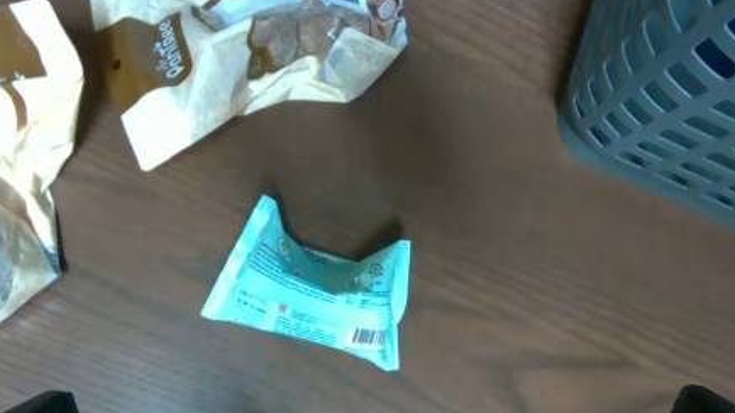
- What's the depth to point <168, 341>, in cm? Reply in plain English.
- Looks like 34.5 cm.
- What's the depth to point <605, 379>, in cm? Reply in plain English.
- Looks like 39.1 cm.
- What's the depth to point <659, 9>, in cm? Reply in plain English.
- Looks like 28.7 cm.
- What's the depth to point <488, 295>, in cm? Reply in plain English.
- Looks like 39.1 cm.
